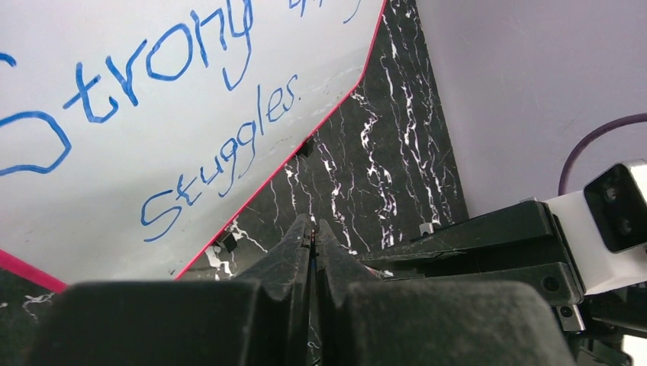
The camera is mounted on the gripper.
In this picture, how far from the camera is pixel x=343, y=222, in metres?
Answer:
0.477 m
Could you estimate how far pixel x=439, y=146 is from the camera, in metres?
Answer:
0.647 m
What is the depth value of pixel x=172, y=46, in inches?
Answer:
6.3 in
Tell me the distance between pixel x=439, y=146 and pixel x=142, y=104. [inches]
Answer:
23.0 in
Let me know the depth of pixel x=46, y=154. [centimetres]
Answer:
13.5 cm
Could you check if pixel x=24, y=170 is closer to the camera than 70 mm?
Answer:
no
